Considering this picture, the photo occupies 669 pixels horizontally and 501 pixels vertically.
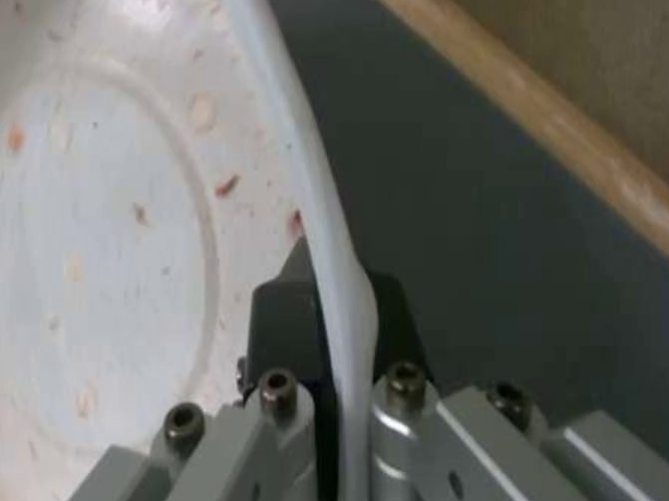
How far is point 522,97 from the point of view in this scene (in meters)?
0.205

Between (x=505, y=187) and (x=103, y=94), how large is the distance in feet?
0.539

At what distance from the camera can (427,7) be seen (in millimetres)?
214

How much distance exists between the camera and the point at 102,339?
17.8 cm

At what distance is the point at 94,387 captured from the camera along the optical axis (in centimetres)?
18.1

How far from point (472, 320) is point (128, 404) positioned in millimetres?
151

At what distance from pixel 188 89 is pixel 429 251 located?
0.126 metres

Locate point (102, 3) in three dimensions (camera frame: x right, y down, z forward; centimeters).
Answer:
(-7.9, -6.3, 15.5)

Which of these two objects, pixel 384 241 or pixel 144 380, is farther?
pixel 384 241

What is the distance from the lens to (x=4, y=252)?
0.178m

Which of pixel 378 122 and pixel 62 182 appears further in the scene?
pixel 378 122

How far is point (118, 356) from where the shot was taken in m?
0.178

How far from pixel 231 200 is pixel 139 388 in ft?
0.215

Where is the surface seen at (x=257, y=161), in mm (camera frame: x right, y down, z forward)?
(-26, -23, 163)

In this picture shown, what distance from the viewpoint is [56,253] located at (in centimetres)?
17.5

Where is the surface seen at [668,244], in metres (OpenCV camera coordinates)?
(0.122, -0.002, 0.193)

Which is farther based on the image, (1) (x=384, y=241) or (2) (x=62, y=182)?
(1) (x=384, y=241)

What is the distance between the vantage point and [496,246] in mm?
223

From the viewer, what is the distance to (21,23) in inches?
6.16

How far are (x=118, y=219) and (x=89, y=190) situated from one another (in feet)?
0.045

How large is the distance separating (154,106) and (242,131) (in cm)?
3.3
